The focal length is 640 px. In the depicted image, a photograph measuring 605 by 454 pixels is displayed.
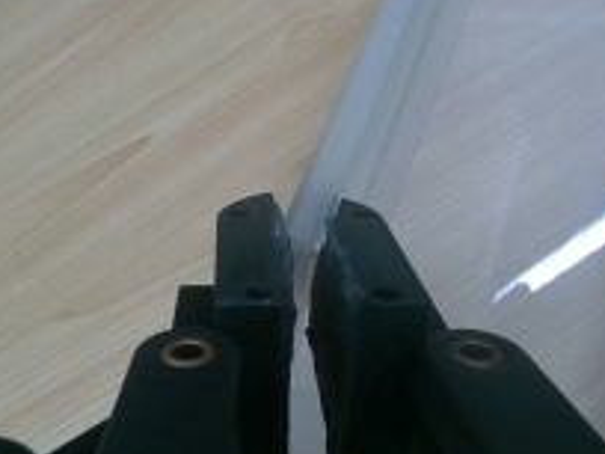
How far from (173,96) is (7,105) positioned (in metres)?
0.08

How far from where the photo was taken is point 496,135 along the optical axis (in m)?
0.20

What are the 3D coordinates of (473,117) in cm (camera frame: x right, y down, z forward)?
(5.2, -3.4, 20.6)

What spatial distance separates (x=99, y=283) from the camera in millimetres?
205

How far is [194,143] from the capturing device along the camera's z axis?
0.23 metres

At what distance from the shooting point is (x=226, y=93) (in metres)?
0.24

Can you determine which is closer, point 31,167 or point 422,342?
point 422,342

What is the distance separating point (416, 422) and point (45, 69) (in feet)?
0.84

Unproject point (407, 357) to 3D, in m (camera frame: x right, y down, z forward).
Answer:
(0.013, 0.016, 0.081)

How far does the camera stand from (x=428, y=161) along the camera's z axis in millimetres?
200

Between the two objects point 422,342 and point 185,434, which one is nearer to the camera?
point 185,434

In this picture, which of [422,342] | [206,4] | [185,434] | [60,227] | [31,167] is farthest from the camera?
[206,4]

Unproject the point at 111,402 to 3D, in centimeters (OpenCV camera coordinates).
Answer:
(-5.5, 5.0, 17.9)

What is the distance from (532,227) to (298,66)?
4.12 inches

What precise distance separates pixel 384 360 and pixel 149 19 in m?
0.24

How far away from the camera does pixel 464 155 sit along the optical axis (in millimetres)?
198

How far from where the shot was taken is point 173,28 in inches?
10.66

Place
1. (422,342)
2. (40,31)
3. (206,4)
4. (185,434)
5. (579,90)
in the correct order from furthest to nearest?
(40,31) > (206,4) > (579,90) > (422,342) > (185,434)

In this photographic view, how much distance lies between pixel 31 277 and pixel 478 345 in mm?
177

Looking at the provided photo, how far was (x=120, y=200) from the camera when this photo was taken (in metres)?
0.22

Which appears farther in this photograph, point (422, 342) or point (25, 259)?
point (25, 259)

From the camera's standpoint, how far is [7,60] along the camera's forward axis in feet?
0.95
